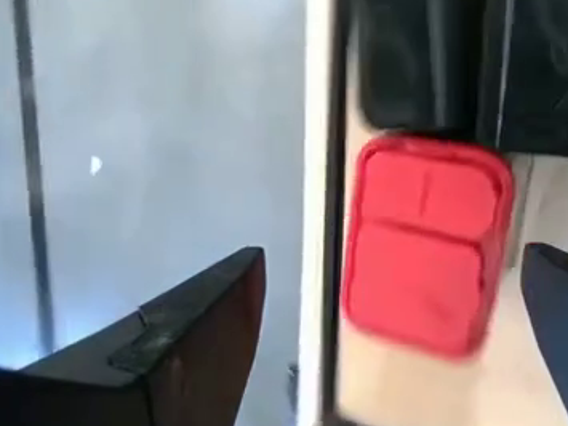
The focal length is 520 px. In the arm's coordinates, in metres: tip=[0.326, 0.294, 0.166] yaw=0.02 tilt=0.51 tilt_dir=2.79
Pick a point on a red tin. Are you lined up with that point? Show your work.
Red tin: at (426, 244)
Where the gripper would land: (446, 227)
Offset right in the picture ~ -0.006 m
Offset up in the picture ~ -0.005 m
Picture right, in the arm's axes = (cos(yaw), sin(yaw)) = (cos(0.02), sin(0.02)) = (1.000, 0.020)
Picture up, in the arm's axes = (-sin(yaw), cos(yaw)) = (-0.020, 1.000)
Move = offset right * picture right + offset up * picture up = -0.006 * (1.000, 0.020) + (-0.005) * (-0.020, 1.000) = (-0.006, -0.005) m
Goal = tip + move = (0.326, 0.294) + (-0.006, -0.005) = (0.320, 0.289) m
Length of the move = sqrt((-0.006)**2 + (-0.005)**2) = 0.008 m
Lined up (within 0.02 m)? 0.008 < 0.02, so yes
